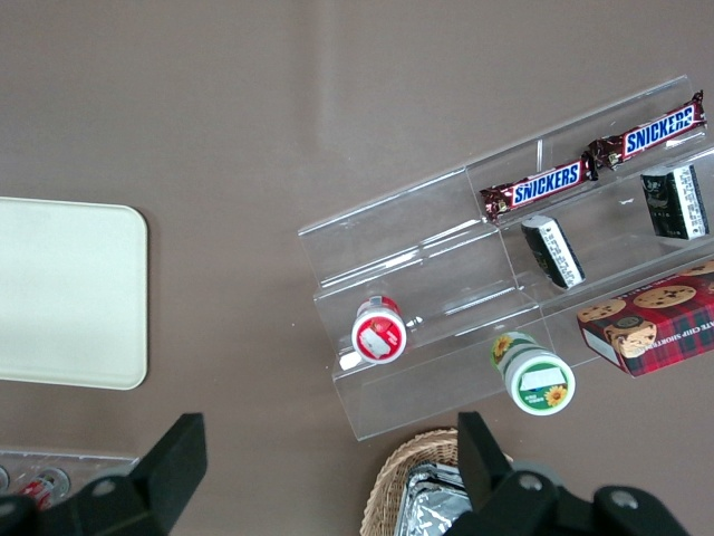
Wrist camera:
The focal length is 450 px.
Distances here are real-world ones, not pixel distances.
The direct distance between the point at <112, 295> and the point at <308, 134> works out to 34.6 centimetres.
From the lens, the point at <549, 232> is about 42.8 centimetres away.
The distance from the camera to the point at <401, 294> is 58.5 centimetres.
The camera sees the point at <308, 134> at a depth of 56.4 centimetres.
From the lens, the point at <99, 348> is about 61.9 centimetres away.
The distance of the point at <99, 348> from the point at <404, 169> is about 48.5 centimetres.
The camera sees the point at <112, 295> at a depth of 60.8 centimetres.
